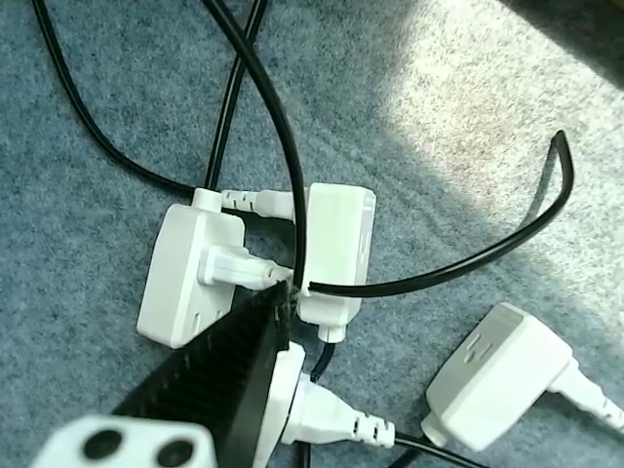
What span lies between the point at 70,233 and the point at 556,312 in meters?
0.196

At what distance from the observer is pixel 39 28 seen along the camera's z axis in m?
0.177

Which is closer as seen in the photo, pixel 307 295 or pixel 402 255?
pixel 307 295

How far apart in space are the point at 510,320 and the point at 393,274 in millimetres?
44

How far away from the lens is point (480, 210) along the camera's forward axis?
0.554 feet

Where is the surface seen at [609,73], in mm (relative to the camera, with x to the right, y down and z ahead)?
(110, -59, 162)

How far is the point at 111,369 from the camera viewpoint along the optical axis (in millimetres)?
186

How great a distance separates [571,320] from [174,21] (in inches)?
7.55

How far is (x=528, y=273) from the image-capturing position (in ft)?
0.555

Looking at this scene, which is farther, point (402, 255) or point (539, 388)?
point (402, 255)

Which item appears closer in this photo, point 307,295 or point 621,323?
point 307,295

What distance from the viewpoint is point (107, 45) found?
6.90 inches

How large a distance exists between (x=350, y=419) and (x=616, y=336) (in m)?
0.107

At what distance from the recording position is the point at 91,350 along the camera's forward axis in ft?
0.611

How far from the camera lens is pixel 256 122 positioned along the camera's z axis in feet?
0.568

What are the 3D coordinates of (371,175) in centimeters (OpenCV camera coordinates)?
(2.3, -2.3, 17.1)

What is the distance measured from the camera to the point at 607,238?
16.6cm

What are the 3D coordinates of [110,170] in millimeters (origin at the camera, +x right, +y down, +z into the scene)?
(-82, -26, 179)

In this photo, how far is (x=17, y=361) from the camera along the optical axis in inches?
7.43

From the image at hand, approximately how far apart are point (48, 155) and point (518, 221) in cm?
18.9

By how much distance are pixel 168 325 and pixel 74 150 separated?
8.6cm
